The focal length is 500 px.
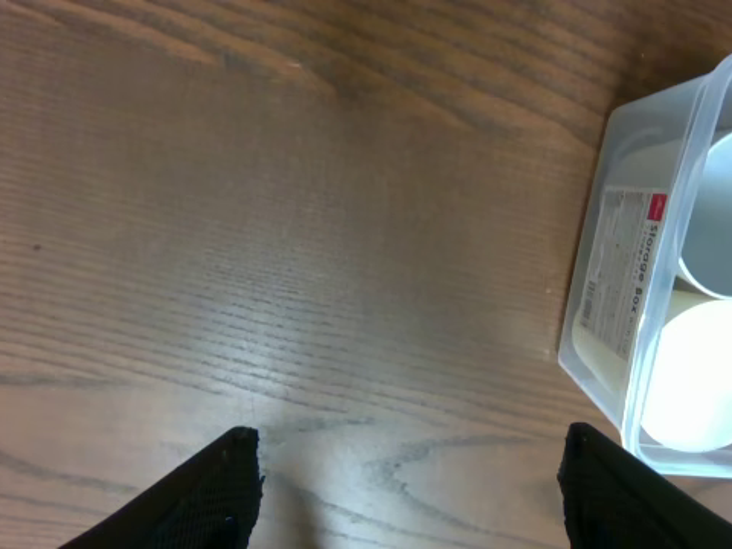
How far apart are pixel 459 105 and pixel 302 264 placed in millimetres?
125

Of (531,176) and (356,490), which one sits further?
(356,490)

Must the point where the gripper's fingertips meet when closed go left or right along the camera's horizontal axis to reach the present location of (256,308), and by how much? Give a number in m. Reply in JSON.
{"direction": "left", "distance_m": 0.067}

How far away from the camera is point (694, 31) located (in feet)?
0.888

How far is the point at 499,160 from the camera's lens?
0.279 meters

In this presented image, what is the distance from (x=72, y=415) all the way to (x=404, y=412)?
0.631ft

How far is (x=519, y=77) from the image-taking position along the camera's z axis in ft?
0.887

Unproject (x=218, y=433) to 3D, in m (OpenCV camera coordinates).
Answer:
(-0.087, 0.095, 0.301)

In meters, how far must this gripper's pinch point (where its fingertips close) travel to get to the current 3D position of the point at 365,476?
0.239

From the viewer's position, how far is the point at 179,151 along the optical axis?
10.52 inches

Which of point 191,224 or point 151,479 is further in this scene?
point 151,479

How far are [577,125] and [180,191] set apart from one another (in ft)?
0.737

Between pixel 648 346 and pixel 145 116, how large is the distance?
266mm

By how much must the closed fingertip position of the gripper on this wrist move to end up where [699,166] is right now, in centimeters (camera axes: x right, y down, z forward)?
(12.8, -7.7, 9.3)

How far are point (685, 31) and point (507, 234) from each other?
15.5cm

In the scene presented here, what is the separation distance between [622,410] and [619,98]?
0.178 metres

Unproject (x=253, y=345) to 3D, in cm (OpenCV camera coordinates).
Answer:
(-6.4, 4.1, 29.2)

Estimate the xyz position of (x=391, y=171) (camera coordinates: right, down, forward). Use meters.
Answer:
(0.015, -0.057, 0.276)

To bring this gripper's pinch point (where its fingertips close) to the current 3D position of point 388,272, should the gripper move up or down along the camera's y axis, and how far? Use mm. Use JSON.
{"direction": "up", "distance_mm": 35}

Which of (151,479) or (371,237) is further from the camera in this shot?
(151,479)

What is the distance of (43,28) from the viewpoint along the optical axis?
0.252 meters

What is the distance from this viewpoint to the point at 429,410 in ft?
1.011

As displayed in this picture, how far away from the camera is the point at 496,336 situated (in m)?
0.301

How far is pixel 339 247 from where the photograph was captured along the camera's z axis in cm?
28.3

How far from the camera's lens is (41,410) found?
0.955ft
